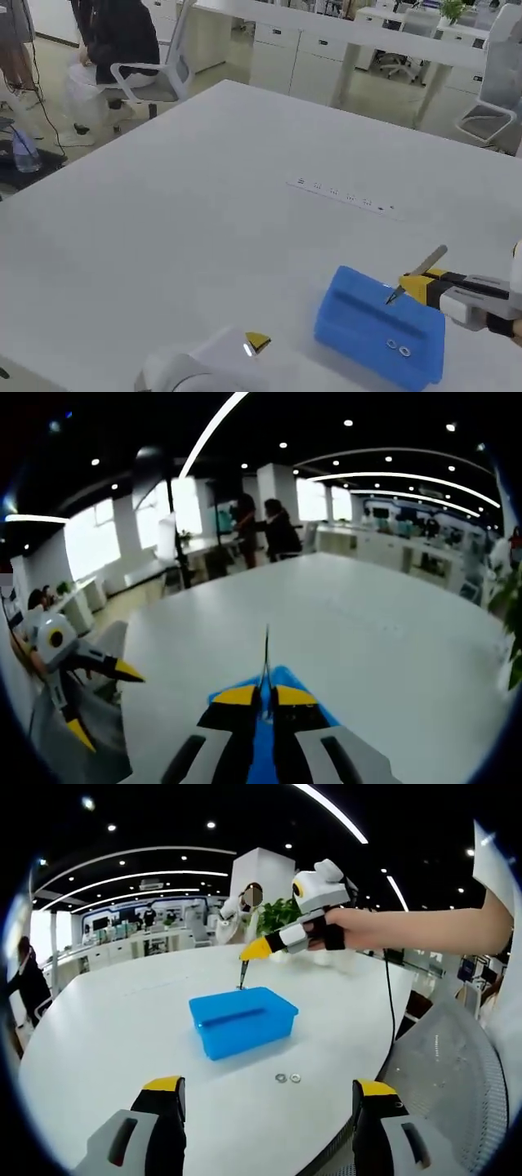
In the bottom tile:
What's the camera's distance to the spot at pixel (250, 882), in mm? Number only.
2566
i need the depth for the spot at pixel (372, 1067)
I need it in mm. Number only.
239
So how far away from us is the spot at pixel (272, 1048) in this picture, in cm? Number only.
28.1
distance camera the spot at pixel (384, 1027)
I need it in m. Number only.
0.356
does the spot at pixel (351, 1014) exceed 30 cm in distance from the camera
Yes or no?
yes
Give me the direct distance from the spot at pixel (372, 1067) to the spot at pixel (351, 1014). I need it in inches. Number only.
7.3
